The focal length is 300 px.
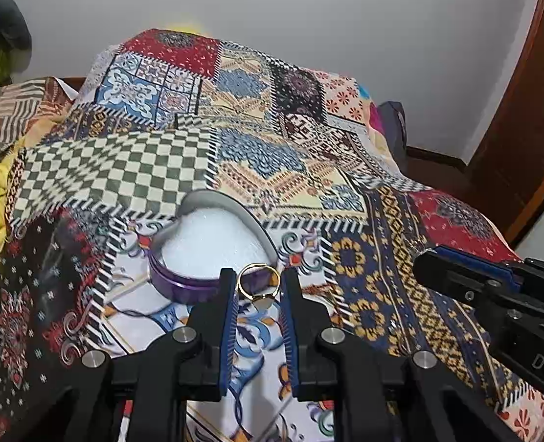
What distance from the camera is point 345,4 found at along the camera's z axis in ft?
3.844

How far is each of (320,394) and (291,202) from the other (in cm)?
24.8

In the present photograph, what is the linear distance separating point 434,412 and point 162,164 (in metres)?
0.311

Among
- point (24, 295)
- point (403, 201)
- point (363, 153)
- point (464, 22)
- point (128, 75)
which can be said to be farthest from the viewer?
point (464, 22)

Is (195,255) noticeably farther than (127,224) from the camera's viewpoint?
No

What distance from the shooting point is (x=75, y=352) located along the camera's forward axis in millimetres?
168

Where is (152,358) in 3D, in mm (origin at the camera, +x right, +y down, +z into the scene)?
(-30, 36, 68)

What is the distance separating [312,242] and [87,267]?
0.208 metres

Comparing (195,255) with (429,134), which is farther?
(429,134)

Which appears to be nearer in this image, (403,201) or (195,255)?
(195,255)

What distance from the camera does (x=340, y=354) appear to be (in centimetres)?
7.2

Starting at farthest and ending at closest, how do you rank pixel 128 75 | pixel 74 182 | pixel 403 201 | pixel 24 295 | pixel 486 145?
pixel 486 145 → pixel 128 75 → pixel 403 201 → pixel 74 182 → pixel 24 295

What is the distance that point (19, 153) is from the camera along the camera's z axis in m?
0.306

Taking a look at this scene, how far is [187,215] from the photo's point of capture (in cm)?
25.5

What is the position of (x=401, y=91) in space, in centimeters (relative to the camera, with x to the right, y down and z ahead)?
(79.0, -76.5, 157.4)

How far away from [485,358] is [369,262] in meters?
0.163

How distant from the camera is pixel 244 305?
23.1cm

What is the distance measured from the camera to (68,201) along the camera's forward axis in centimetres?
23.4

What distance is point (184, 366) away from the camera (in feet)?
0.232

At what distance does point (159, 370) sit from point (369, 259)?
0.903ft

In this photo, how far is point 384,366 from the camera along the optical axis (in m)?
0.071

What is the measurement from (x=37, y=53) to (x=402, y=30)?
1990 mm

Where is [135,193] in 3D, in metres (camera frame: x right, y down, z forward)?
(-0.133, -0.026, 0.271)
